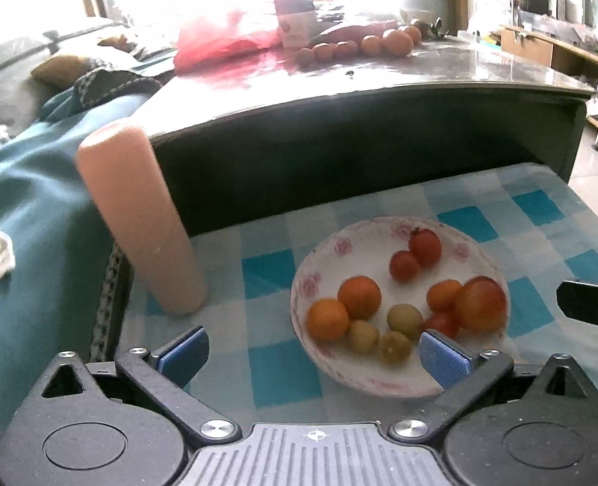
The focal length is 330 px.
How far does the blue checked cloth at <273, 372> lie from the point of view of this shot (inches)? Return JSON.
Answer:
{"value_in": 9.5}
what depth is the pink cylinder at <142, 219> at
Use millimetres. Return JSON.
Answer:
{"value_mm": 217}
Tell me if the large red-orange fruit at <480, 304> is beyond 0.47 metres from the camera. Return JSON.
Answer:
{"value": false}
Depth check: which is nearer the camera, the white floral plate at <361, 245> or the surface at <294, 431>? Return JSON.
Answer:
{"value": "surface at <294, 431>"}
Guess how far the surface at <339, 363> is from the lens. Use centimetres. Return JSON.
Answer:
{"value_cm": 21.9}
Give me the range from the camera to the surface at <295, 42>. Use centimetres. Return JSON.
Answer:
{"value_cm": 55.8}
